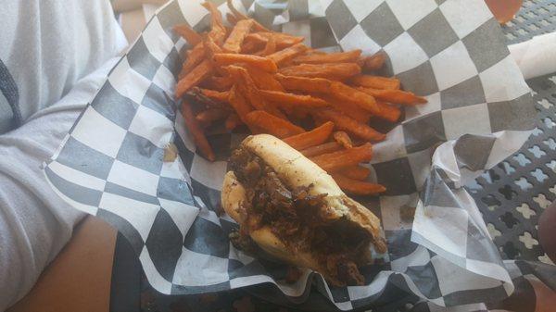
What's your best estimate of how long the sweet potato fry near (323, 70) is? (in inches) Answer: 3.1 in
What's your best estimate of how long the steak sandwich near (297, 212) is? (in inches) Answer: 5.1 in
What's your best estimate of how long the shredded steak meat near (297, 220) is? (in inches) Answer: 5.1 in
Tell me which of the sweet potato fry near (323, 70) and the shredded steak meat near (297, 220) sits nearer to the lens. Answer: the shredded steak meat
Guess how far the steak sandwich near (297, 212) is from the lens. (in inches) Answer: 16.2 in
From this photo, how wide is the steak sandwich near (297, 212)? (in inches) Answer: 3.0 in
